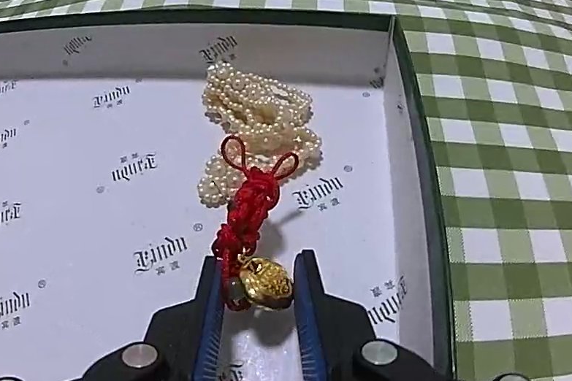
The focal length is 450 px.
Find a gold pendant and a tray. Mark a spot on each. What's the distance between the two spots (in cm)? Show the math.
Gold pendant: pixel (265, 282), depth ≈ 11.8 cm
Tray: pixel (58, 220), depth ≈ 15.8 cm
Gap in the image plane ≈ 7.8 cm
Depth gap = 15.8 - 11.8 = 4.0 cm
Straight-line distance = sqrt(gap in the image plane^2 + depth gap^2) = sqrt(7.8^2 + 4.0^2) = 8.8 cm
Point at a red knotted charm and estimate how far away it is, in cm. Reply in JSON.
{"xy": [237, 239], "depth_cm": 12.5}
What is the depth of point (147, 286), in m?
0.139
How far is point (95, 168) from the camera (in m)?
0.174
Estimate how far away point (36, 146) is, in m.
0.185
